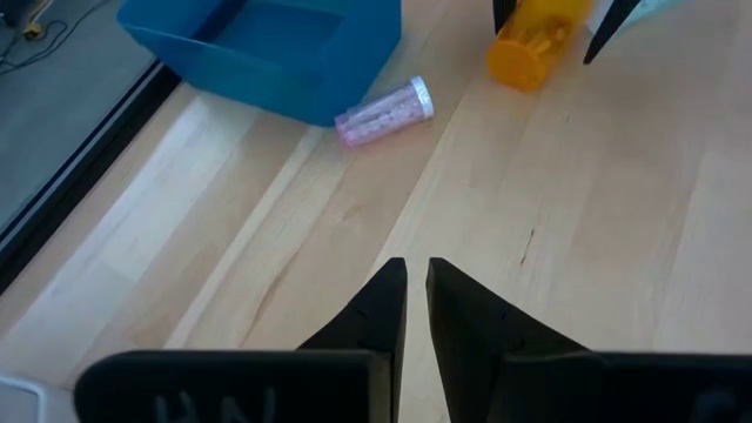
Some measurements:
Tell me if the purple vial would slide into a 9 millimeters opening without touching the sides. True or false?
False
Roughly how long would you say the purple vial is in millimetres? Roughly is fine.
64 millimeters
